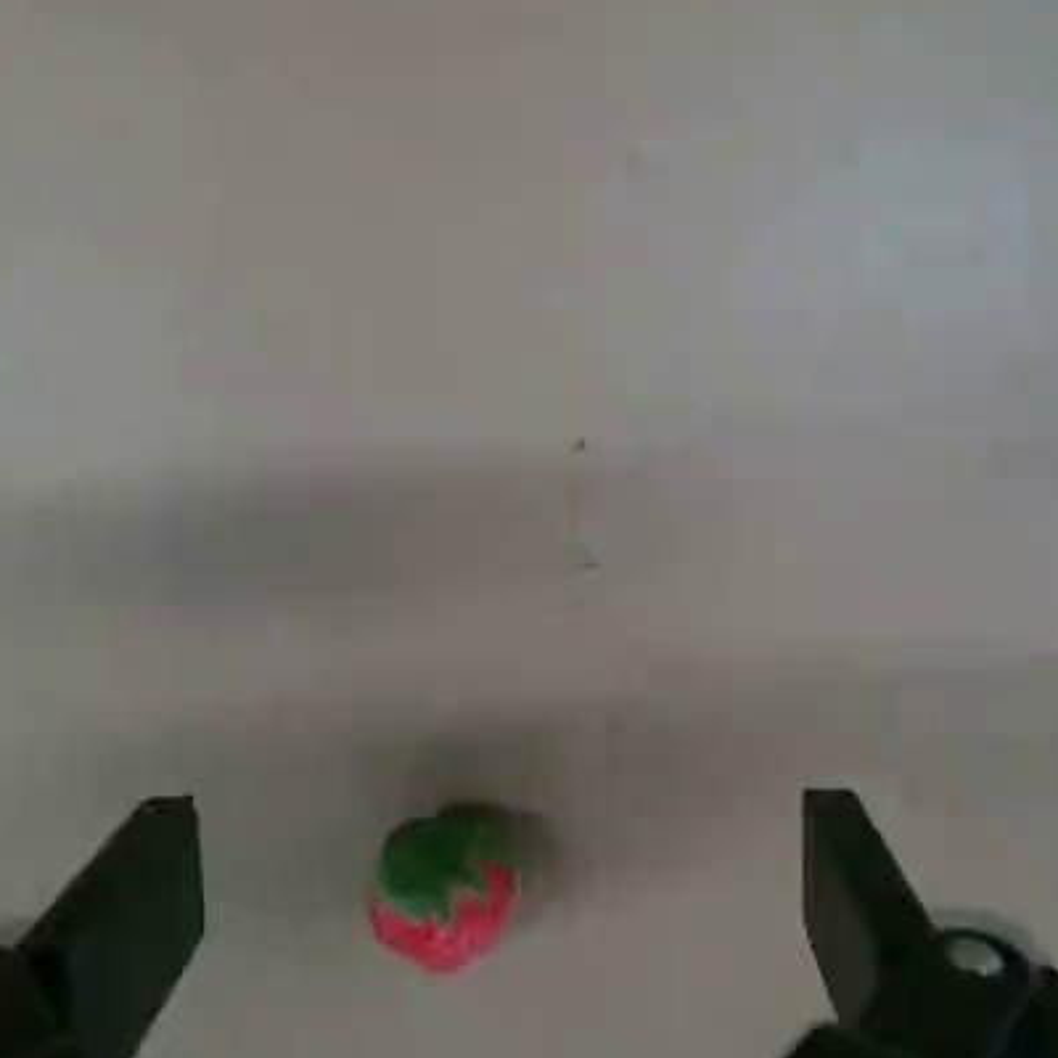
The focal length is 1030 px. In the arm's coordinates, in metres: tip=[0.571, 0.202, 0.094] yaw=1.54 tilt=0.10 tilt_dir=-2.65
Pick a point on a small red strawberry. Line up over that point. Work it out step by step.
Small red strawberry: at (443, 897)
Where the gripper would land: (552, 660)
Error right in the image ≈ -0.023 m
Error up in the image ≈ -0.048 m
Image right, in the arm's axes = (cos(yaw), sin(yaw)) = (cos(1.54), sin(1.54)) = (0.031, 1.000)
Image up, in the arm's axes = (-sin(yaw), cos(yaw)) = (-1.000, 0.031)
Move = error right × image right + error up × image up = -0.023 × (0.031, 1.000) + (-0.048) × (-1.000, 0.031) = (0.047, -0.024) m
Target = tip + move = (0.571, 0.202) + (0.047, -0.024) = (0.618, 0.178) m
Distance to move = √(0.047² + (-0.024)²) = 0.053 m
Already lined up (within 0.02 m)? 0.053 ≥ 0.02, so no
